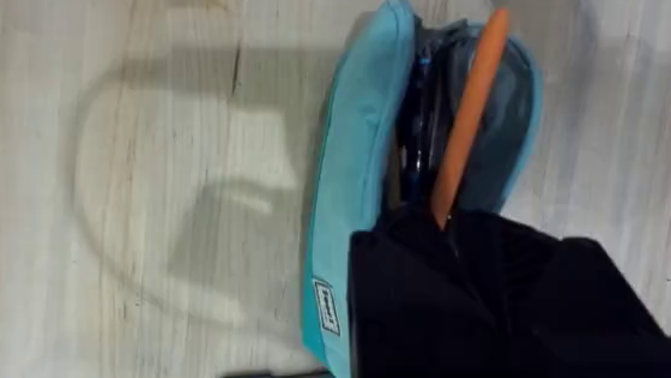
Input: What's the depth to the spot at pixel <180, 259>? (in m) Round it. Just the number.
Output: 0.29
Input: Find the depth of the spot at pixel <228, 287>. (in m) Round it. Just the number.
Output: 0.30
Input: How far away from the viewer does the spot at pixel <135, 371> sit? (in m) Round it. Just the number.
Output: 0.30
Input: Find the distance between the spot at pixel <259, 35> and the camera. (in m) Round it. Just the number.
Output: 0.28
Input: What is the distance between the spot at pixel <258, 309> and the spot at pixel <135, 371>, measured point to point? (in m) Round it. Just the number.
Output: 0.09
Input: Would the spot at pixel <1, 324> be more than 0.1 m from the camera in this shot? Reply YES or NO.
Output: YES.
